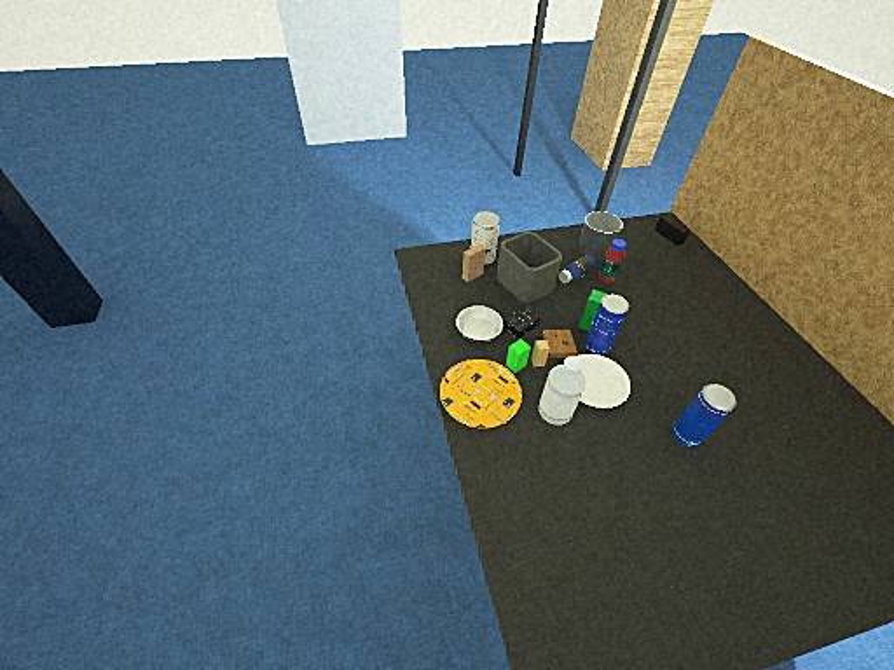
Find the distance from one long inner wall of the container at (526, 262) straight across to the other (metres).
around 0.089 m
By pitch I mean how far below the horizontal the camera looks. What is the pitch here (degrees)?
around 48°
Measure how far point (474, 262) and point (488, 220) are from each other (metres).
around 0.106 m
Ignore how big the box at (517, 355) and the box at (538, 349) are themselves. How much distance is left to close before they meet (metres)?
around 0.016 m
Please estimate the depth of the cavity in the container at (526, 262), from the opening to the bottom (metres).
around 0.091 m
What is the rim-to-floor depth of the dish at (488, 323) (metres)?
around 0.022 m
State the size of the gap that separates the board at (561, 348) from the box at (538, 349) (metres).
around 0.014 m
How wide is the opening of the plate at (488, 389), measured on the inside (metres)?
around 0.156 m
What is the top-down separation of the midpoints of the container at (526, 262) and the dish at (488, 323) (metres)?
around 0.208 m
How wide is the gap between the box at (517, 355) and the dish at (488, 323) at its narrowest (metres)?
around 0.055 m
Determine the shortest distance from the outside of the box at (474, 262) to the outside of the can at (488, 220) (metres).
around 0.016 m
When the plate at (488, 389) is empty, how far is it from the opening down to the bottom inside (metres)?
around 0.010 m
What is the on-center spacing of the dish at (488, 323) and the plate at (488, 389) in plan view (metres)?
around 0.170 m
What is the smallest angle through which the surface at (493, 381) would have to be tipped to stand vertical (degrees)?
around 89°
